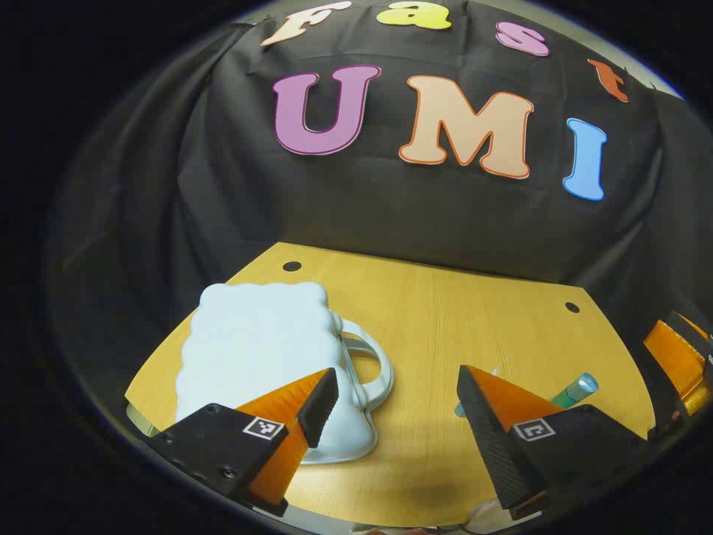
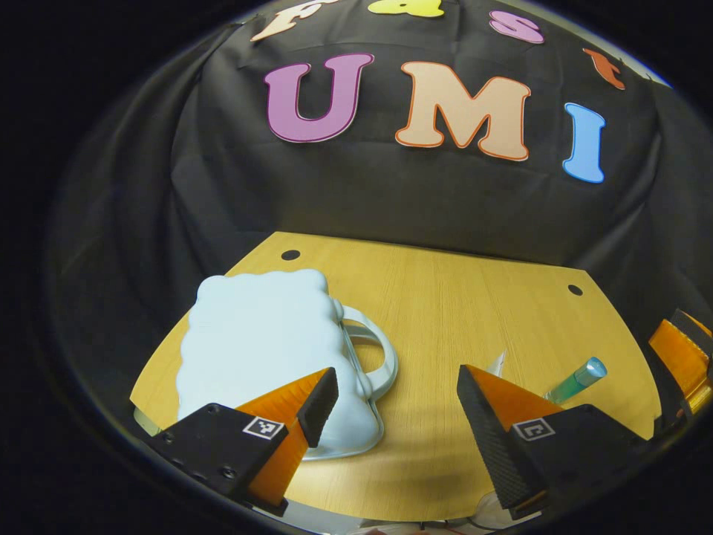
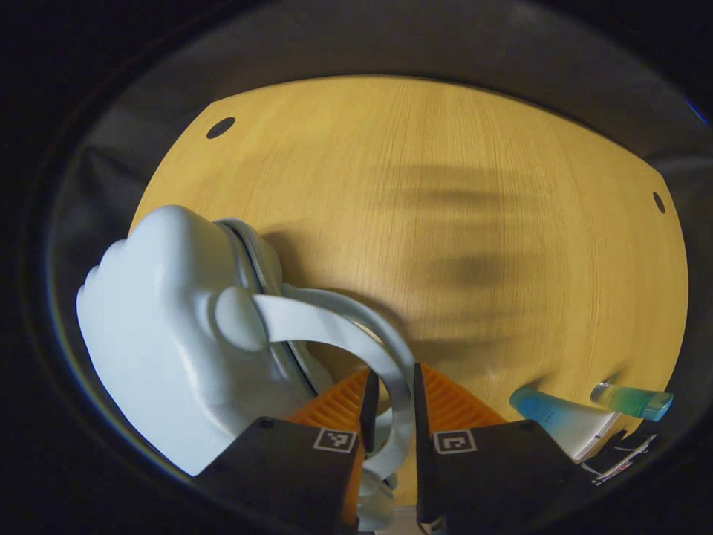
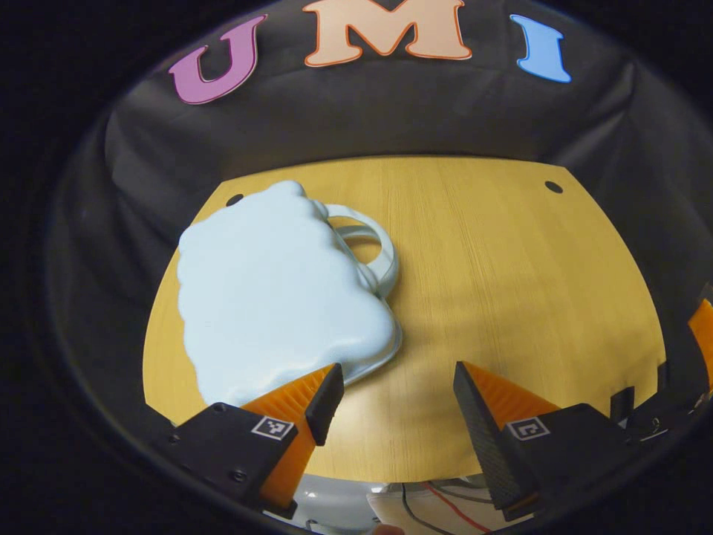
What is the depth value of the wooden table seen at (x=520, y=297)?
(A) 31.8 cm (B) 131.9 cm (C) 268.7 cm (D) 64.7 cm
A
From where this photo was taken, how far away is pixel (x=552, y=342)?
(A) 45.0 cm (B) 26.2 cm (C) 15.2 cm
B
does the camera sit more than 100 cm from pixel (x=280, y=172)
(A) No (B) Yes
A
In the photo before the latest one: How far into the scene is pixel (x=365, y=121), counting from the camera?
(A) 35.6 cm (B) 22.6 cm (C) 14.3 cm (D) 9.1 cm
B
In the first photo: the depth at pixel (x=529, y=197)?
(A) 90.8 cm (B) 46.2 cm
B
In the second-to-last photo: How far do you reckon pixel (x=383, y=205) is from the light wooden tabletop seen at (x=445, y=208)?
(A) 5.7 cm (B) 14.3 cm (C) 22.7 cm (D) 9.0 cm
A
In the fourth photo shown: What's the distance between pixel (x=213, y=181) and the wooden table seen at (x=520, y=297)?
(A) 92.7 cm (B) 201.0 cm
A
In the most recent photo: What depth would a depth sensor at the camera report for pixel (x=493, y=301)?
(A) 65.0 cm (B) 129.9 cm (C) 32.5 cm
C
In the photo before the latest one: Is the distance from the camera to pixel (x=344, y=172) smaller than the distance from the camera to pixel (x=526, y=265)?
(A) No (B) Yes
A
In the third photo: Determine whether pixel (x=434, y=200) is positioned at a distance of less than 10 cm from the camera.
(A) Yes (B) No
B
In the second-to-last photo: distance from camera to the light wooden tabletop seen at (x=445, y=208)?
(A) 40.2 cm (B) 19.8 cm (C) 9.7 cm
B
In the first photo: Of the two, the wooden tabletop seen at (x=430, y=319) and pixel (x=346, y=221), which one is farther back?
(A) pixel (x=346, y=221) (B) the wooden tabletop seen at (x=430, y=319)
A
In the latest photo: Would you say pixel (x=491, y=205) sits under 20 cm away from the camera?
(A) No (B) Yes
A
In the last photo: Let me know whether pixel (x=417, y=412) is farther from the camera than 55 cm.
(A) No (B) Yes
A
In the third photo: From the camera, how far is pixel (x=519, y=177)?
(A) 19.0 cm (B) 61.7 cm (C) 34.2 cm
A
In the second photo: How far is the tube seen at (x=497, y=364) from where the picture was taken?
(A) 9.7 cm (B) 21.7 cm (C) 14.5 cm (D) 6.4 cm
B
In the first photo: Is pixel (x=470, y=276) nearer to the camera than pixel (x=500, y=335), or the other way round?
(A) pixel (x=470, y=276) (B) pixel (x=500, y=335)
B
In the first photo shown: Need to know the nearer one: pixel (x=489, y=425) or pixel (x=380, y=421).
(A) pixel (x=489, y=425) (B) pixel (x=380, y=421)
A
